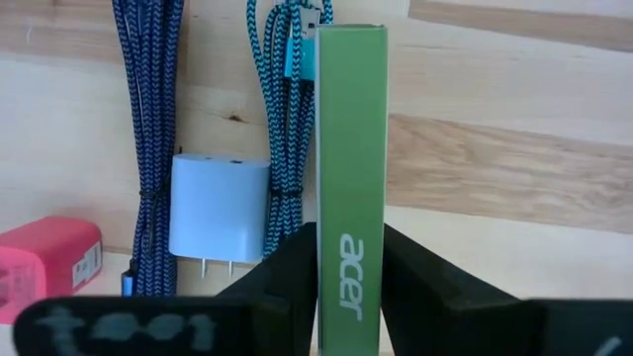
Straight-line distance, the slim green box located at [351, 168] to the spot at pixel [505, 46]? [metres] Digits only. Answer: 0.130
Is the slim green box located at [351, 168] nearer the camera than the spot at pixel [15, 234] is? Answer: Yes
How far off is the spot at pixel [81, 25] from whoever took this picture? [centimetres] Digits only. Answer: 14.6
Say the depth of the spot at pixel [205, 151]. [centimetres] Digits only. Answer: 15.8
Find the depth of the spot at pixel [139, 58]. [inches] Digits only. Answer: 5.3
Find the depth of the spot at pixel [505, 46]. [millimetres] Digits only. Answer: 152
